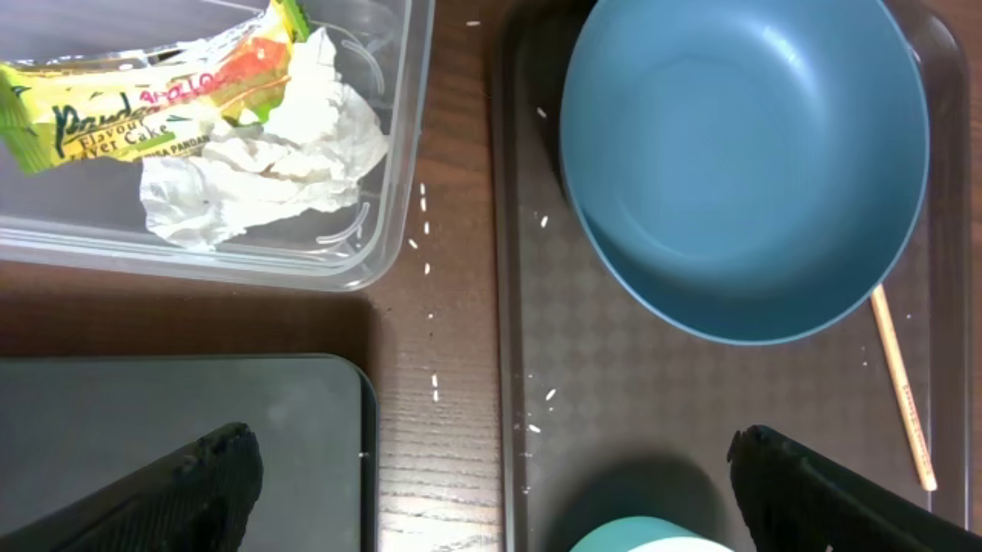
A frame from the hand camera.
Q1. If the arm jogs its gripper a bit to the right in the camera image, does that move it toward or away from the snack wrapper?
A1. Away from

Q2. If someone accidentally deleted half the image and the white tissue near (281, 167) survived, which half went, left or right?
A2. Right

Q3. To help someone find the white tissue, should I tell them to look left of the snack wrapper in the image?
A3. No

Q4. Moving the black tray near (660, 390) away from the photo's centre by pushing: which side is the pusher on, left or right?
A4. Left

